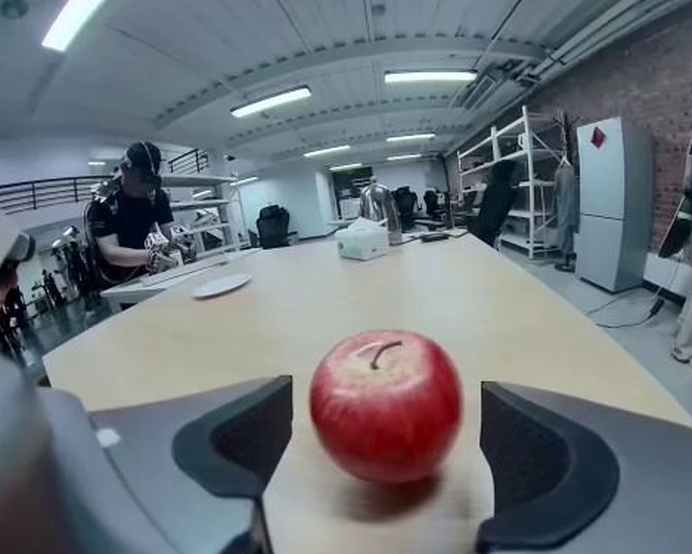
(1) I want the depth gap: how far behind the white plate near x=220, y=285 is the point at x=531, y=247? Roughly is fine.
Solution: 1.7 m.
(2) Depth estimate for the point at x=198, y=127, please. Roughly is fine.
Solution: 3.4 m.
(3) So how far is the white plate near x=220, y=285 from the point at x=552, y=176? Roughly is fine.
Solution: 3.8 m.
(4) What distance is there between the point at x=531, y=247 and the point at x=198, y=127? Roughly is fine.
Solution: 5.7 m.
